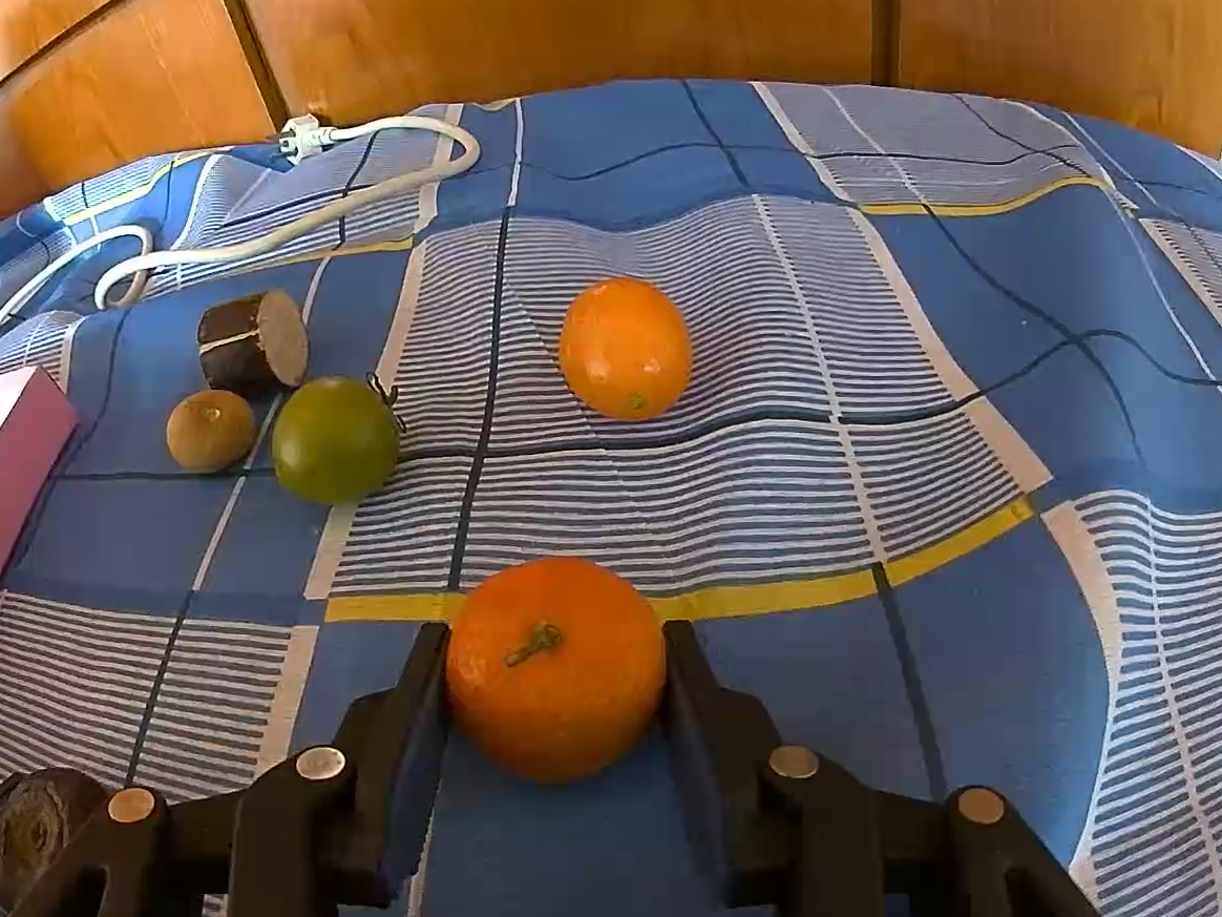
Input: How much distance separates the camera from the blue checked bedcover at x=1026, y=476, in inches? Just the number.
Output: 4.8
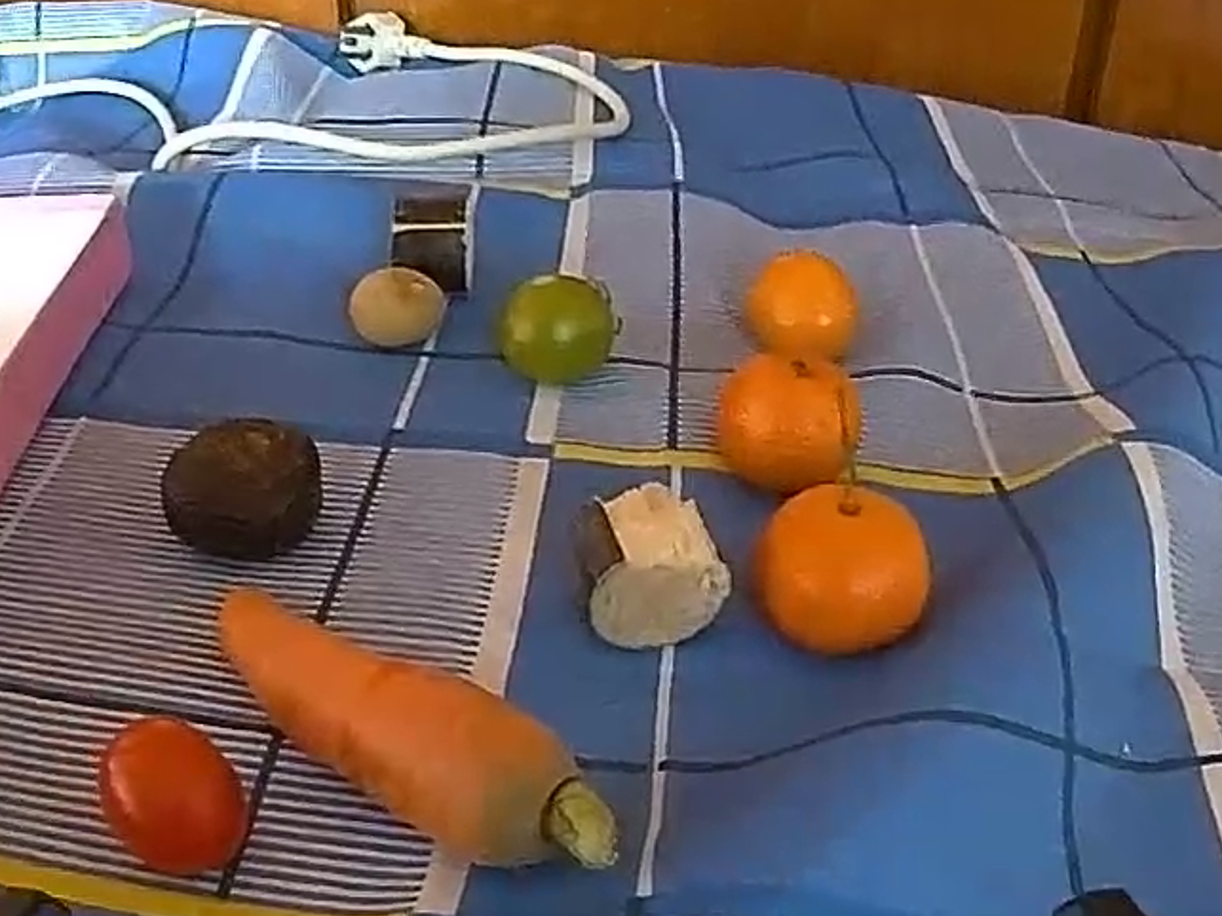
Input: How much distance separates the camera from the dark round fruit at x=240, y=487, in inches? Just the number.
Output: 10.7
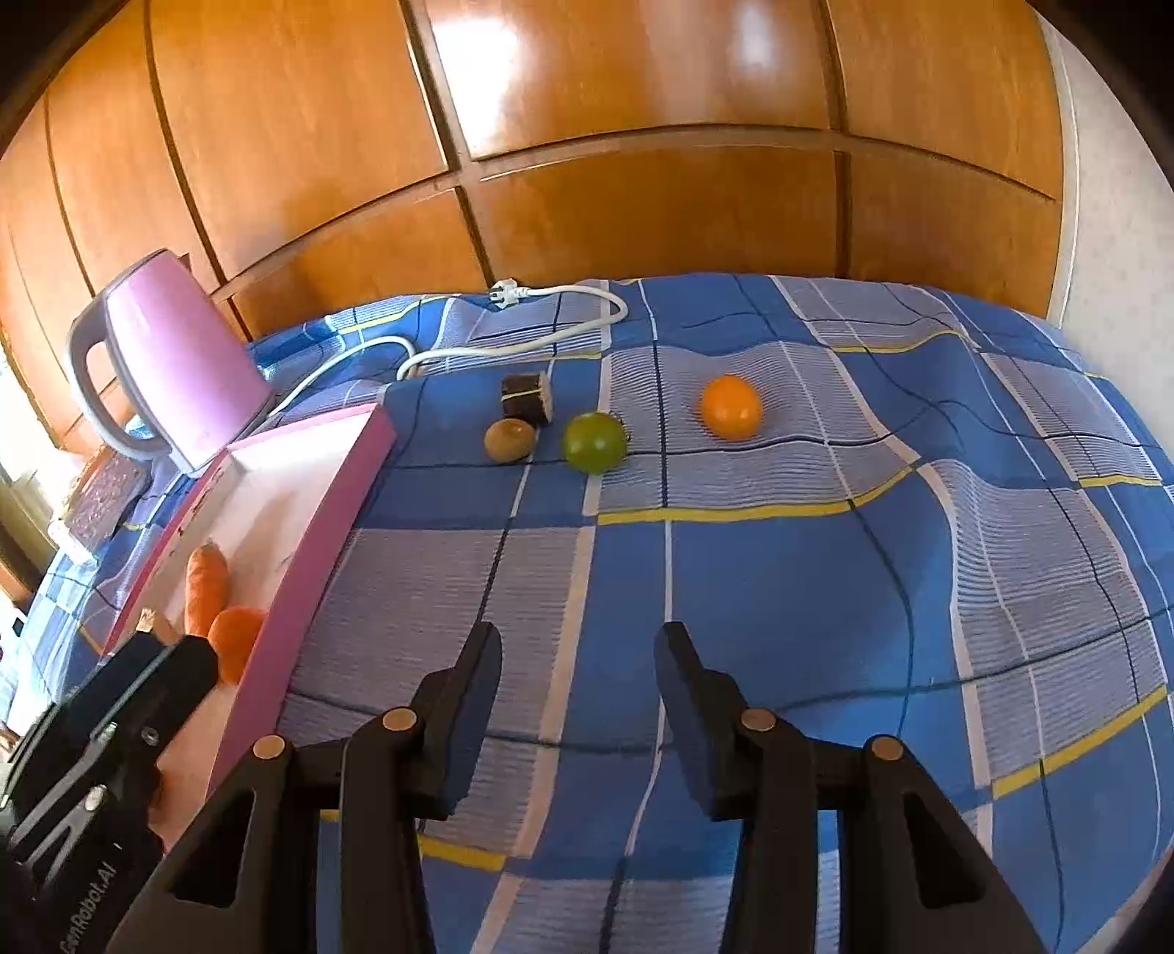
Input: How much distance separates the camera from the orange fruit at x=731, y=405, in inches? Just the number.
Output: 8.8
